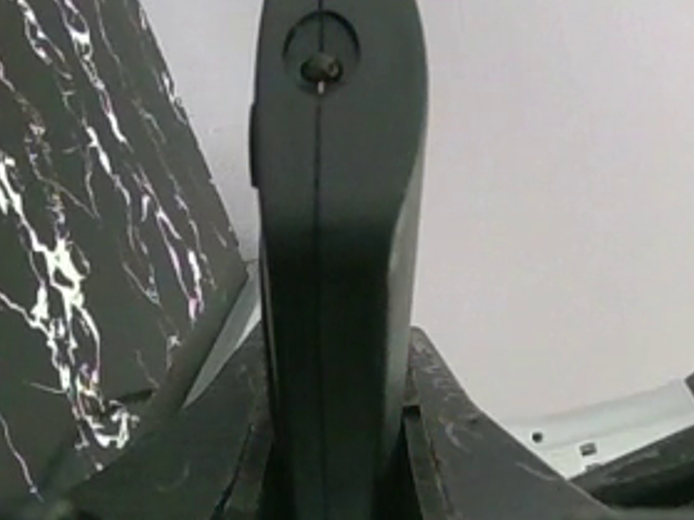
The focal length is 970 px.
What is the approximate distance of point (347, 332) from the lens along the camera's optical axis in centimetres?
8.0

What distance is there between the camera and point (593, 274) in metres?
0.80

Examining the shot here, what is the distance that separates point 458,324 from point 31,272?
45.6cm

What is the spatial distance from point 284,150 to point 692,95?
0.72 metres

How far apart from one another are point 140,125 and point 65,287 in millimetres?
169

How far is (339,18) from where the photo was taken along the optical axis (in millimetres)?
78

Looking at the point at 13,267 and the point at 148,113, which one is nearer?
the point at 13,267

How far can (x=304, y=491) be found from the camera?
0.312 feet

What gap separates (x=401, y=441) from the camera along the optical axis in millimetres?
104

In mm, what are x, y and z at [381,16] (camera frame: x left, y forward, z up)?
(-3, 78, 20)

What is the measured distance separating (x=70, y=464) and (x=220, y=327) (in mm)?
224

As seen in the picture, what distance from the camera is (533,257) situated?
2.632 feet

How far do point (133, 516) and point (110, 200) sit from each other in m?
0.49

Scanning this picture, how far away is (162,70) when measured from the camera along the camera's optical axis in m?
0.68

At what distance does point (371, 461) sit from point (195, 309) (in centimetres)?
54.2

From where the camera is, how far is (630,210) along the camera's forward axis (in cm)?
77.5

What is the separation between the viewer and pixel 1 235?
1.439 ft

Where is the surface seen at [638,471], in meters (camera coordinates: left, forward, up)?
(-0.048, 0.161, -0.035)

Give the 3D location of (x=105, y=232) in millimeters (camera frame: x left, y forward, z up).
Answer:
(133, 534, 15)
